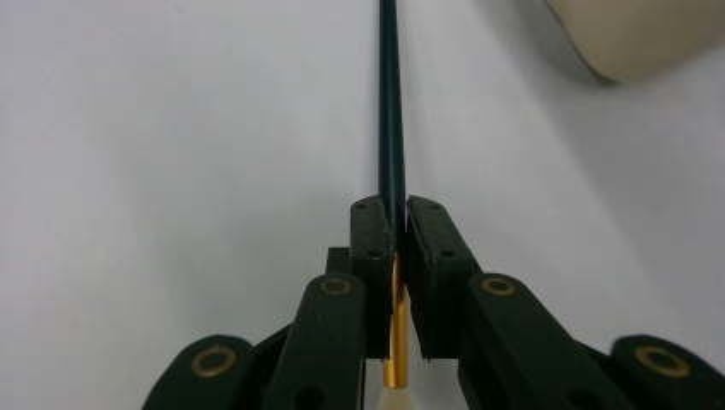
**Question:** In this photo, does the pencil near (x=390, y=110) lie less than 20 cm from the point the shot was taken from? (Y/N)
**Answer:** Y

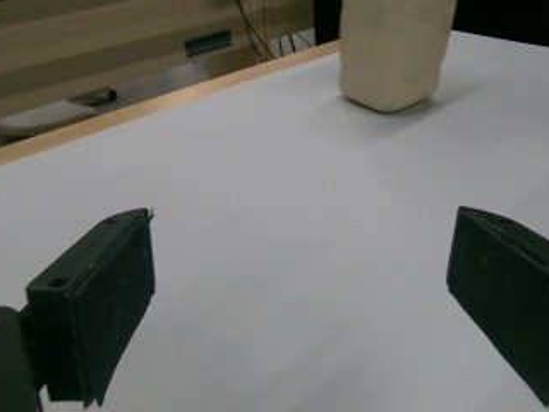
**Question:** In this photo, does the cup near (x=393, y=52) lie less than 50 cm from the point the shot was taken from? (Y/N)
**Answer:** Y

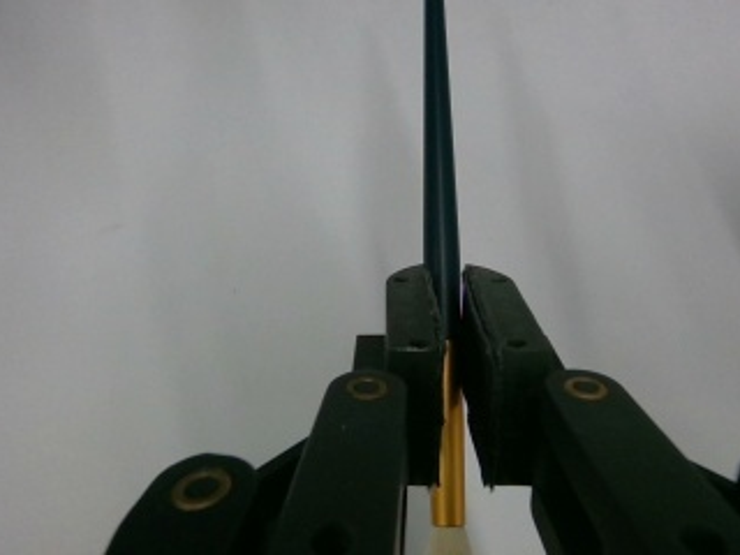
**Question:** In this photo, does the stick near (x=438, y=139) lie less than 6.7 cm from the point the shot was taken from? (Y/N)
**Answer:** N

